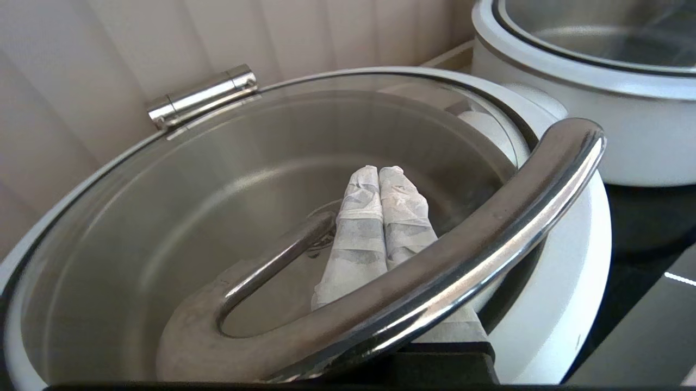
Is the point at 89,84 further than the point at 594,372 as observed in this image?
Yes

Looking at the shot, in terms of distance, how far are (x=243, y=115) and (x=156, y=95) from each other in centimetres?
11.6

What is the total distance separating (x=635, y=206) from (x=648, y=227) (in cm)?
2.6

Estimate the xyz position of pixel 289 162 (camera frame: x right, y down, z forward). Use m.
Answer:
(-0.062, -0.038, 0.353)

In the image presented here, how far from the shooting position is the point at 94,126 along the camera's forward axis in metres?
0.35

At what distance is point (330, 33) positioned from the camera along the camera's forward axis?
1.501 feet

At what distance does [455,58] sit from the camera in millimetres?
543

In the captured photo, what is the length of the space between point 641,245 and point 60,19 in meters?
0.57

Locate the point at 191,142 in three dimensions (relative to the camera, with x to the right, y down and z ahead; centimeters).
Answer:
(-14.2, -5.2, 31.2)

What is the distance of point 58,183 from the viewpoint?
0.35 metres

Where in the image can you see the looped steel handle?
(435,272)

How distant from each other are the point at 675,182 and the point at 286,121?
39.1cm

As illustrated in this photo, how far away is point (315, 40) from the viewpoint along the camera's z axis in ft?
1.47

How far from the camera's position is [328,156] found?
34.3 cm

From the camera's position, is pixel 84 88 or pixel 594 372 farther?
pixel 84 88

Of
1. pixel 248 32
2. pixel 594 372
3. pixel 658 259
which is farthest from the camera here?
pixel 248 32

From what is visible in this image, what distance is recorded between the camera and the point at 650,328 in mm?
284

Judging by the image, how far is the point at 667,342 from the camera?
275 mm
